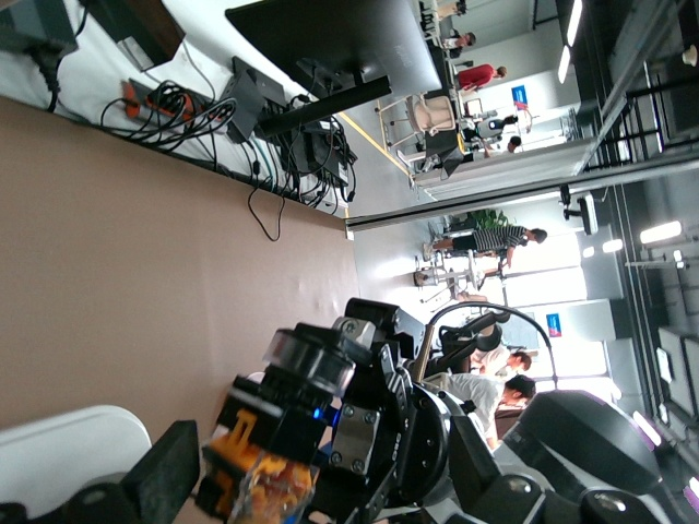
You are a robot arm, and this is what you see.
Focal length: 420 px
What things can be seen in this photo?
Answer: There is a black robot arm, a monitor, a tangle of cables, a brown table, a white chair, several people and some ceiling lights.
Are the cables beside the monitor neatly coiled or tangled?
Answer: The cables are tangled in a messy heap.
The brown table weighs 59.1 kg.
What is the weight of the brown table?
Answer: The brown table weighs 59.1 kg.
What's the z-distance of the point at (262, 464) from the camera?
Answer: Its depth is about 152 mm.
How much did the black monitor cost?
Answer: I can't tell what the monitor cost from the photo.
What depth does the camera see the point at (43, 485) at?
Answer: About 335 mm.
